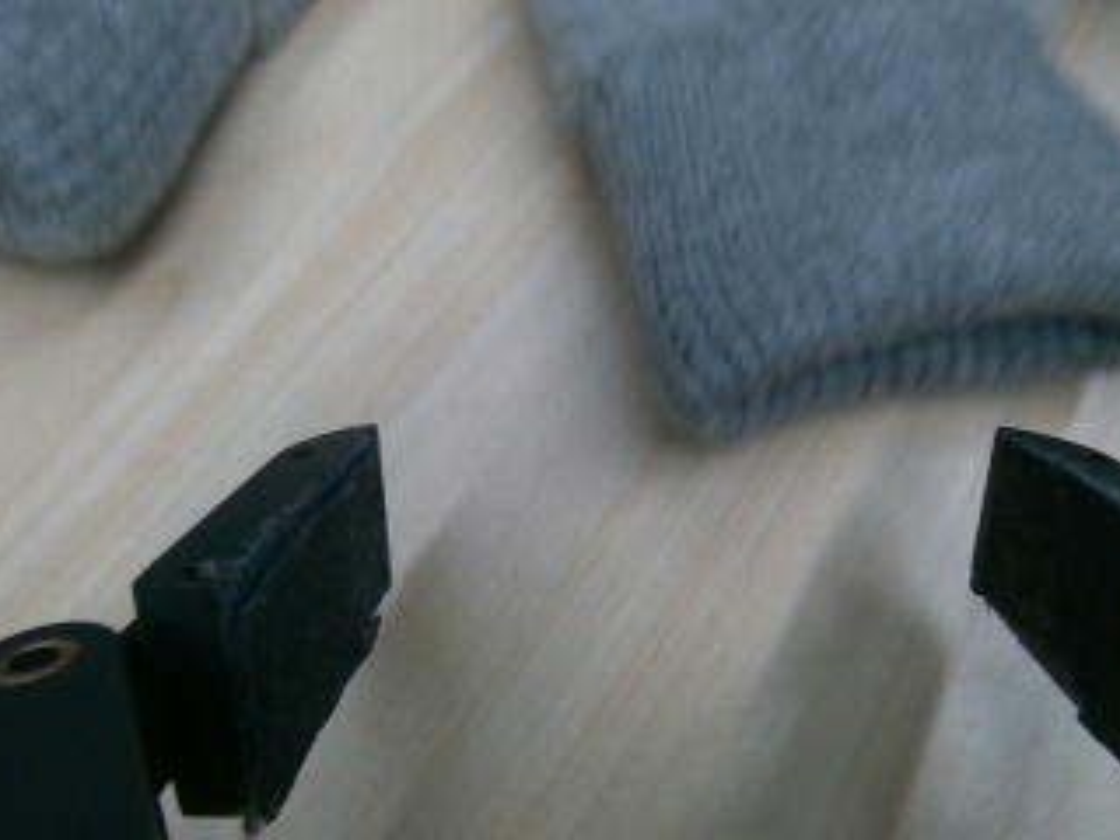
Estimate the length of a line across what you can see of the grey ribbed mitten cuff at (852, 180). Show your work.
True span ≈ 8.5 cm
Edge pixels: (617, 221), (1113, 135)
Span in pixels = √((1113 - 617)² + (221 - 135)²) = 503 px
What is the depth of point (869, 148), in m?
0.12
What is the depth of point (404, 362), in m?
0.13
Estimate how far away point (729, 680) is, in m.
0.11
